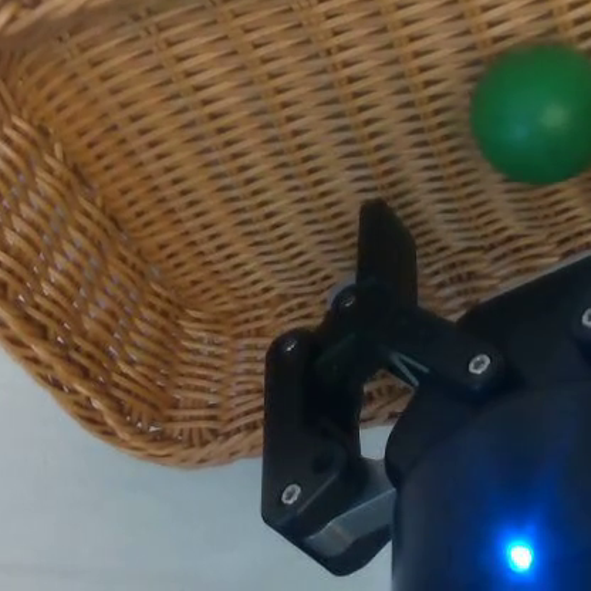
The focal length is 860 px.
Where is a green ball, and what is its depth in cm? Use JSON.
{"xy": [541, 104], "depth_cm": 26.3}
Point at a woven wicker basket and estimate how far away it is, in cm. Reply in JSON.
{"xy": [198, 85], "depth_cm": 28.8}
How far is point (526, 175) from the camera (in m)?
0.280
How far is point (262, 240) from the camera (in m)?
0.332
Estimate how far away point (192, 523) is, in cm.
48.7
